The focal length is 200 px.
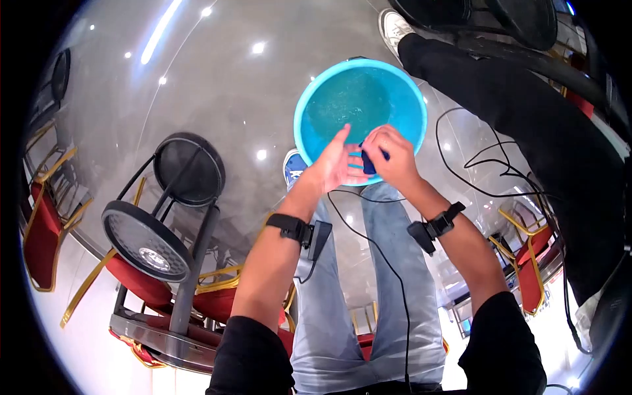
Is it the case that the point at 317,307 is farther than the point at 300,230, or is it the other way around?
the point at 317,307

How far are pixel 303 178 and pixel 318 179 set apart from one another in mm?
28

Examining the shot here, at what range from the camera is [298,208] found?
330mm

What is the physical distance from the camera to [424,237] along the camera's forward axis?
357 mm

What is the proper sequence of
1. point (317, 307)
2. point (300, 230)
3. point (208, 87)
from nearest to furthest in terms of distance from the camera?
point (300, 230) → point (317, 307) → point (208, 87)

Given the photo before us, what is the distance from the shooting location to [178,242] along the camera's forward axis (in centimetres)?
41.3

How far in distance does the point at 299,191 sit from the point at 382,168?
0.149 metres

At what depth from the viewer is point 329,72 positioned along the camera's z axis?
0.340m

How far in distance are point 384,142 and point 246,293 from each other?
1.063 feet

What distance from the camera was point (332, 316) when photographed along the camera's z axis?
422 mm

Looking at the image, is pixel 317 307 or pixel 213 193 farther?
pixel 213 193

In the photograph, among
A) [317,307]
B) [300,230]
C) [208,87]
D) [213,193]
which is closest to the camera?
[300,230]

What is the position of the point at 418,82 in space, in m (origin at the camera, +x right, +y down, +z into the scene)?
(0.332, -0.451, 0.608)

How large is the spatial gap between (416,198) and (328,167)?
0.173 m

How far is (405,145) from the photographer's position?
319 millimetres

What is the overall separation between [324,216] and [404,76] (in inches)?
20.88

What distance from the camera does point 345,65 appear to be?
0.331 meters

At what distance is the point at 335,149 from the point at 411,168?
141mm

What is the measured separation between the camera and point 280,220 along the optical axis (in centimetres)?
31.8

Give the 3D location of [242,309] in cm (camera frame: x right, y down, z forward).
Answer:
(-12.8, 15.4, 24.6)

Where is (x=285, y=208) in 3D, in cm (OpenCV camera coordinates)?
(-7.4, 0.8, 32.8)

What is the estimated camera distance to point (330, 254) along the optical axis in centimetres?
61.3
